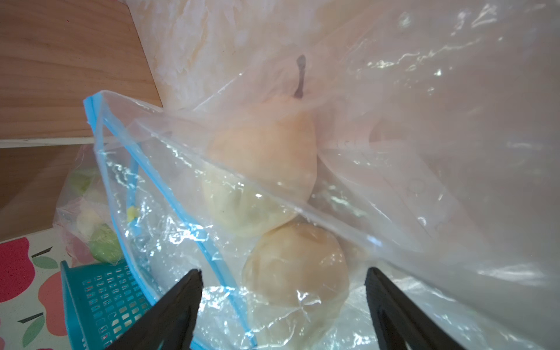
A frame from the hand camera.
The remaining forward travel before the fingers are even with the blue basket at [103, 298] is 12.4 cm.
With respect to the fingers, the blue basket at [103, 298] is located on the left.
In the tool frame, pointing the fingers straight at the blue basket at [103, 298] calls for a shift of 27.8 cm left and 21.5 cm down.
